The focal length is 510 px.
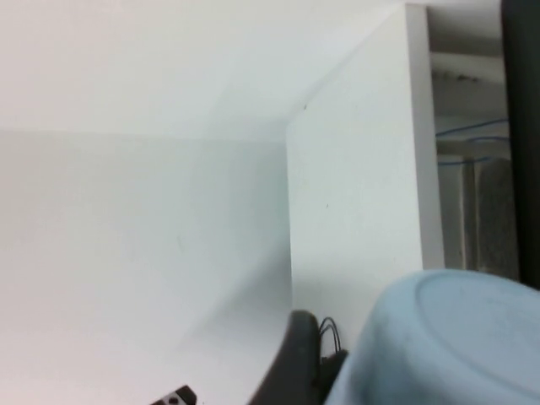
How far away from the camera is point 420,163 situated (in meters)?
0.717

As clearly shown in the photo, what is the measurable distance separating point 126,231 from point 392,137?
630 mm

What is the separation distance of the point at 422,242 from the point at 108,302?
696 mm

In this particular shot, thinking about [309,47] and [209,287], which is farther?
[209,287]

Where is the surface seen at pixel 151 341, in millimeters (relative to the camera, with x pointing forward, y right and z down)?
(1135, -248, 295)

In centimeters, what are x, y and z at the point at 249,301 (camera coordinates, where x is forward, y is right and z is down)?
(123.7, -3.4, 22.6)

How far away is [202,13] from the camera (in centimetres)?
67.7

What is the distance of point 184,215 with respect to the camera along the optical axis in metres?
1.178

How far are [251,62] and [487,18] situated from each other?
13.95 inches

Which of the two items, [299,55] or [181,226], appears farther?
[181,226]

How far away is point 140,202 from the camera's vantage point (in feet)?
3.740

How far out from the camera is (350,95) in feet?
2.939

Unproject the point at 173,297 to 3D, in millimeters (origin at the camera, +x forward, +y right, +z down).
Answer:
(1162, -204, 202)

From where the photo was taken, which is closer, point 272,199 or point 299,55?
point 299,55

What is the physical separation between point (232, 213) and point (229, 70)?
44.1 centimetres

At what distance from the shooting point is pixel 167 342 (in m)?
1.149

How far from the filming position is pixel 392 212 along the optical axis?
2.580 ft

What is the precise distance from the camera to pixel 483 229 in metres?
1.338

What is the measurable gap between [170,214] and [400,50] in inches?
25.18

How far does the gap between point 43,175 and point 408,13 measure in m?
0.778

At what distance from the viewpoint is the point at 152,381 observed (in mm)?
1128
